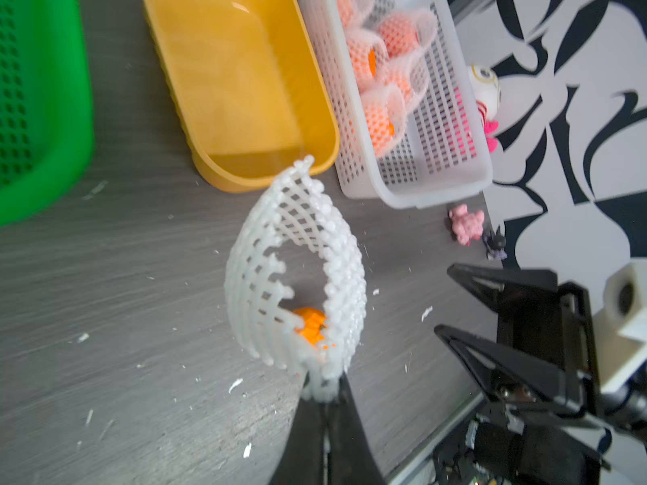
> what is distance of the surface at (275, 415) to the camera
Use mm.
290 millimeters
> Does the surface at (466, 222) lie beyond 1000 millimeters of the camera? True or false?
False
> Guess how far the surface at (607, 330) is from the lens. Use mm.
197 millimeters
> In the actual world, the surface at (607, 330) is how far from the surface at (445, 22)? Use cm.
44.6 centimeters
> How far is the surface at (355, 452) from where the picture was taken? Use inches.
2.4 inches
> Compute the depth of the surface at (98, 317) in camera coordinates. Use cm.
22.3 centimeters
